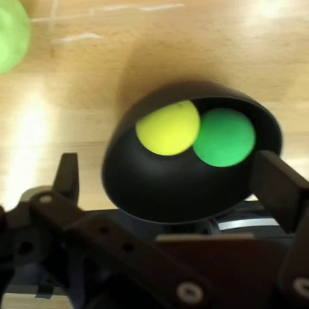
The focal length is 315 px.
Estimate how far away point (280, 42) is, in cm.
29.0
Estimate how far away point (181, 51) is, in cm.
28.9
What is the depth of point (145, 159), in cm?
36.2
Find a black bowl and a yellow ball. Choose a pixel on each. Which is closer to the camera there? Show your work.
Black bowl: pixel (177, 189), depth ≈ 37.1 cm
Yellow ball: pixel (168, 129), depth ≈ 28.4 cm
Depths: 28.4 < 37.1
Answer: yellow ball
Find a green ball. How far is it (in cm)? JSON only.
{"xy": [224, 137], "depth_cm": 29.5}
